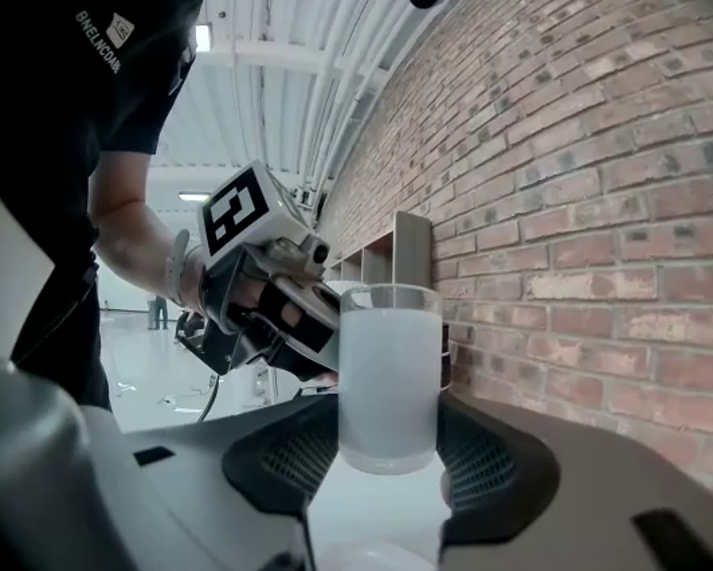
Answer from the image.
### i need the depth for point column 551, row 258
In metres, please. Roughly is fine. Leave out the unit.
0.27

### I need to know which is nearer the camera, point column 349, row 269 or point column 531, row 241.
point column 531, row 241

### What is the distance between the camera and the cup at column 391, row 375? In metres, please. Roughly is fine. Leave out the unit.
0.08

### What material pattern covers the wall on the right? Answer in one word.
Brick

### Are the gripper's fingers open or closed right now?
They are partly closed, gripping a glass between them.

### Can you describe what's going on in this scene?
A gripper's dark, textured fingers are holding a clear glass of cloudy whitish liquid beside a red brick wall. On the left, a person in a dark short-sleeved shirt has a hand in a device topped with a black-and-white marker cube. Behind them is a bright room with a white ceiling and exposed pipes.

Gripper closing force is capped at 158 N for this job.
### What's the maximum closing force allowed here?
158 N

